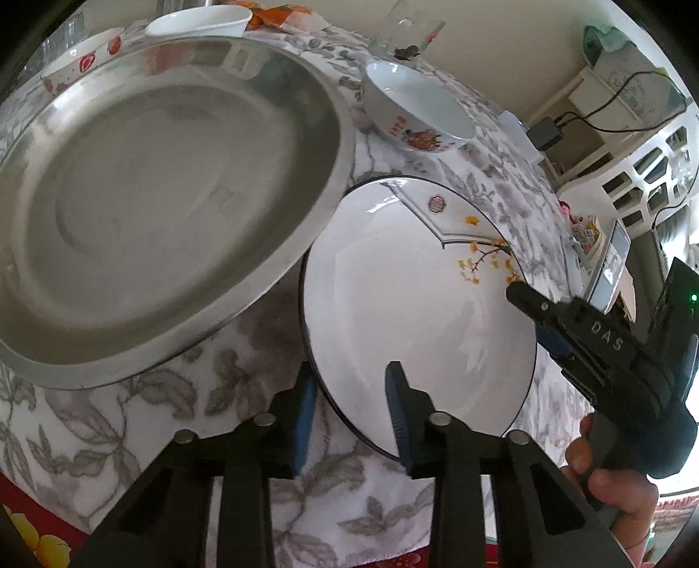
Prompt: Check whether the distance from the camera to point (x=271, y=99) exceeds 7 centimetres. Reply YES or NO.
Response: YES

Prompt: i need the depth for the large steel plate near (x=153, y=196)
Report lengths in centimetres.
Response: About 10.4 centimetres

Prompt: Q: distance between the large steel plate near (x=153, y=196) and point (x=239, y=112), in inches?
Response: About 3.2 inches

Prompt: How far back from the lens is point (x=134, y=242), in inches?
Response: About 3.8 inches

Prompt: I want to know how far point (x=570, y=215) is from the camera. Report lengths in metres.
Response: About 0.383 metres

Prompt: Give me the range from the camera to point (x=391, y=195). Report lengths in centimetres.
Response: About 16.5 centimetres

